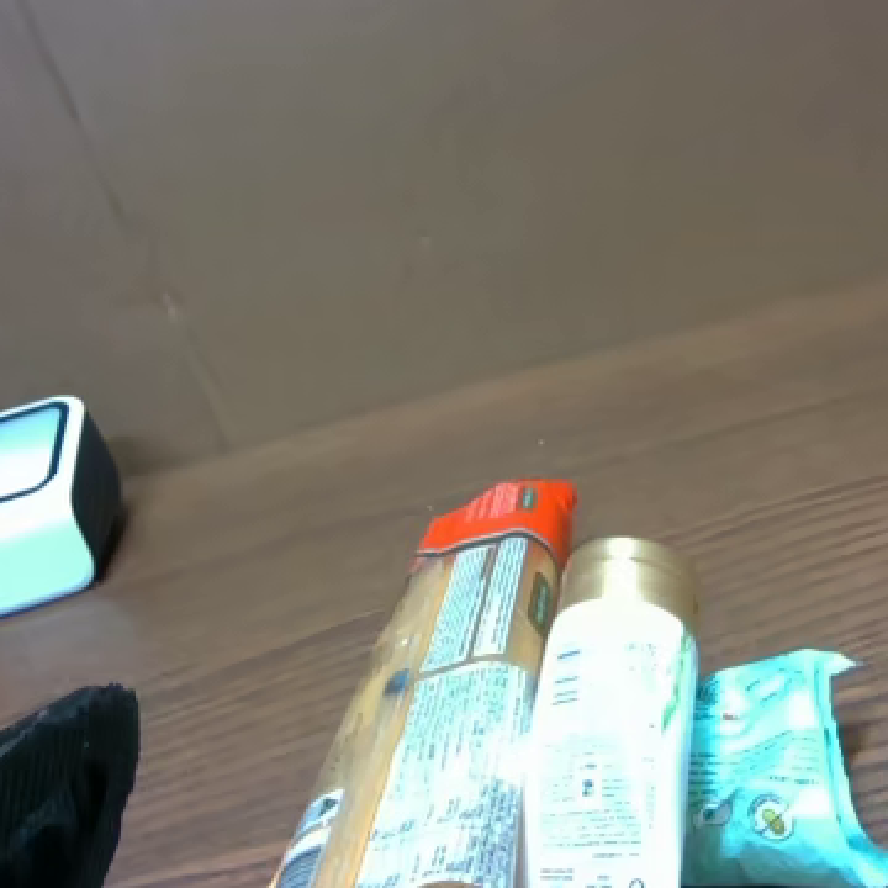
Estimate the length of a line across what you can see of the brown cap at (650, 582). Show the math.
True span ≈ 4.3 cm
Opposite edges: (569, 570), (696, 589)
Span in the image = √((696 − 569)² + (589 − 570)²) = 128 px
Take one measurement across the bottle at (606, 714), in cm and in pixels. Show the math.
True span ≈ 4.7 cm
Opposite edges: (534, 709), (691, 720)
Span in the image = √((691 − 534)² + (720 − 709)²) = 157 px
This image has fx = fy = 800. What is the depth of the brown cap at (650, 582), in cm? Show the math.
Distance = focal length × true span / span in the image = 800 × 4.3 / 128 = 26.9 cm
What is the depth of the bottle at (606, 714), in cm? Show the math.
Distance = focal length × true span / span in the image = 800 × 4.7 / 157 = 23.9 cm
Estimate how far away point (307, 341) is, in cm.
60.8
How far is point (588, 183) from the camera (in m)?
0.577
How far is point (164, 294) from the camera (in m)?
0.580
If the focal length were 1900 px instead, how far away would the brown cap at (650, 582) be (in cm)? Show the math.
Distance = focal length × true span / span in the image = 1900 × 4.3 / 128 = 63.8 cm
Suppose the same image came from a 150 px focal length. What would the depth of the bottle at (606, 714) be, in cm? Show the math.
Distance = focal length × true span / span in the image = 150 × 4.7 / 157 = 4.5 cm
